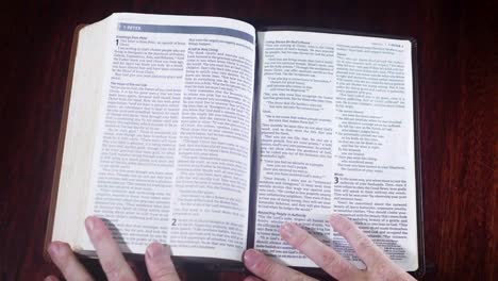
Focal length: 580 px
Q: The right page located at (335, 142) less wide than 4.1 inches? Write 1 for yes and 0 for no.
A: 0
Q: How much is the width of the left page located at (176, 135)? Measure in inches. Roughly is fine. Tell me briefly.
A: roughly 5 inches
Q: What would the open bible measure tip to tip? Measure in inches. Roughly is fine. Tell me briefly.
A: 12 inches.
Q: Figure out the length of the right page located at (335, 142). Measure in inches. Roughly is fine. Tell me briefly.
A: around 8 inches
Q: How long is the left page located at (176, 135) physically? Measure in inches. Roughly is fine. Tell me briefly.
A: Around 8 inches, longest side.
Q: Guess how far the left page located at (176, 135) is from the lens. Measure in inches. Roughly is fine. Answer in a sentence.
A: The left page located at (176, 135) sits about 19 inches away.
